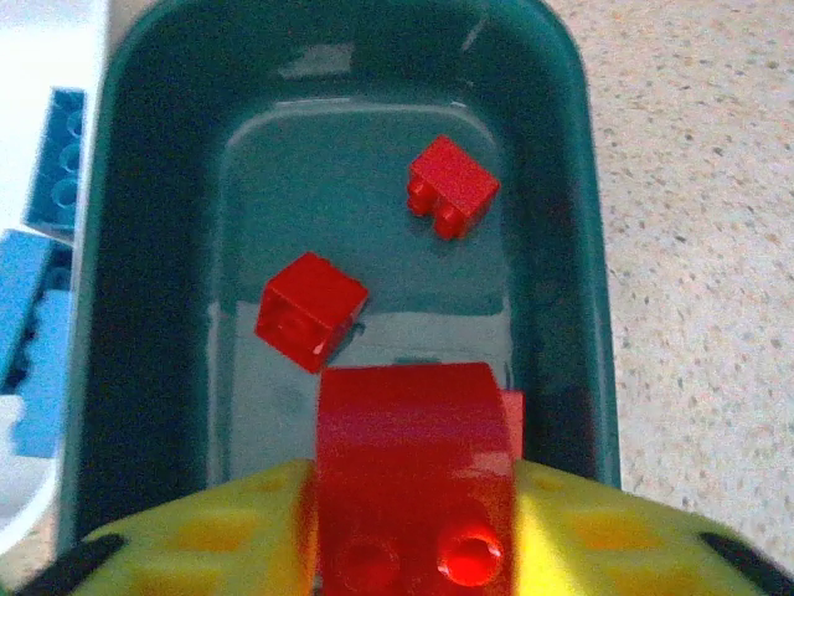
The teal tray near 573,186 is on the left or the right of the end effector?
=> Right
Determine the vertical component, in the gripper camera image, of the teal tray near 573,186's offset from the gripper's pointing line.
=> Up: 3.7 cm
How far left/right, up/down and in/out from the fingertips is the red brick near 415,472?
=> Right: 0.1 cm, up: 1.3 cm, back: 1.0 cm
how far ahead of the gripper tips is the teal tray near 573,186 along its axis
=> Approx. 8.9 cm
